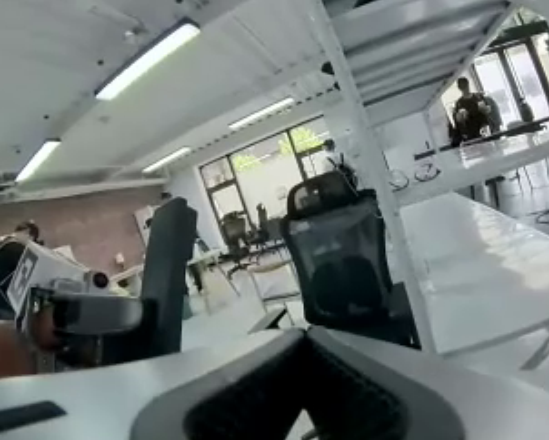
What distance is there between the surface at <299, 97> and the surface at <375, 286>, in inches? 136.7 in
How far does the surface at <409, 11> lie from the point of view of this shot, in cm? 51.8 cm
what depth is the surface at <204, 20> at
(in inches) 78.6 in
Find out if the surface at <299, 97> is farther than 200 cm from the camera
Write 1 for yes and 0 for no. 1
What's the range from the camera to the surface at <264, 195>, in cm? 426.8 cm
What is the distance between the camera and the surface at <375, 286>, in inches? 44.7 in
